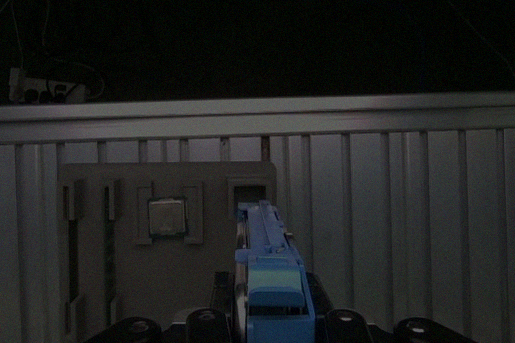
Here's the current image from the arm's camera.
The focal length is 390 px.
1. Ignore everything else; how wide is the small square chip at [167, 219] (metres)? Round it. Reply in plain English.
From the image, the width of the small square chip at [167, 219] is estimated at 0.04 meters.
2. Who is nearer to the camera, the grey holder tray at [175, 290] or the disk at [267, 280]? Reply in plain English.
The nearer to the camera, of the grey holder tray at [175, 290] and the disk at [267, 280], is the disk.
